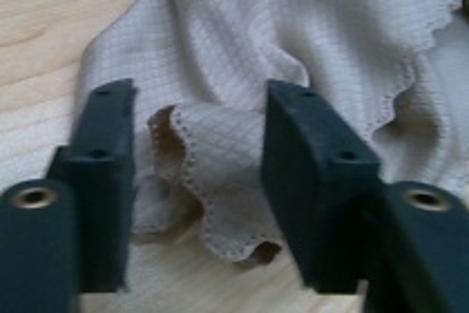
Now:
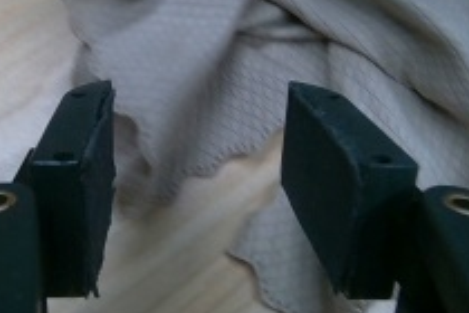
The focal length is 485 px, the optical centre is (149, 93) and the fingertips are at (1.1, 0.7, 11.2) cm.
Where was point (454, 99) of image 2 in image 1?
[396, 103]
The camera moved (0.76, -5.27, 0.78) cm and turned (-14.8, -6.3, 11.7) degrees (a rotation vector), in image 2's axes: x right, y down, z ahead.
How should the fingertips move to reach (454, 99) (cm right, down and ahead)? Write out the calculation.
Match in image 1: (396, 103)
Lens distortion: small
Without the rotation = (396, 103) rotated by (14.8, 6.3, -11.7) degrees = (463, -90)
Parallax in y = -90 - 99 = -189 px
Pixels from centre = -90 - 93 = -183 px
Depth = (focal length · move down - pixels from centre · move ahead) / parallax = (485 · (-5.27) - (-183) · 0.78) / (-189) = (-2555.95 - (-142.74)) / (-189) = -2413.21 / (-189) = 12.8 cm
Right of the camera = (x - centre x) · depth / focal length = (454 - 149) · 12.8 / 485 = 8.0 cm
Down from the camera = (y - centre y) · depth / focal length = (99 - 93) · 12.8 / 485 = 0.2 cm
Offset = (right, down, depth) - fingertips = (8.0, 0.2, 12.8) - (1.1, 0.7, 11.2) = (6.9, -0.5, 1.6) cm
Between the fingers? no
